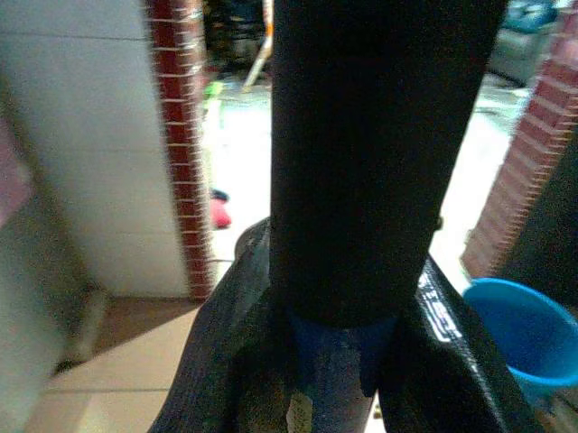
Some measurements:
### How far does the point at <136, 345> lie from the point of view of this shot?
948 millimeters

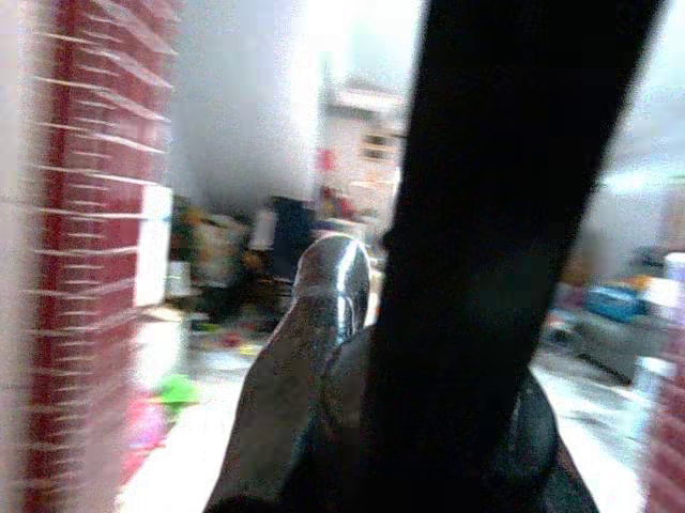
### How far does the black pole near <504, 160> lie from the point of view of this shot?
47 millimeters

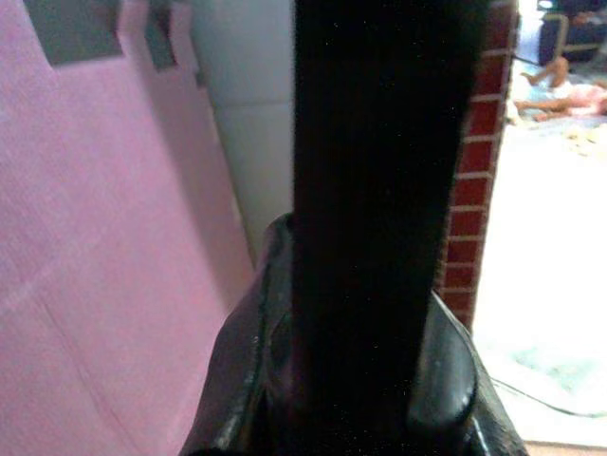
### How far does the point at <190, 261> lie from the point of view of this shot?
348 millimeters

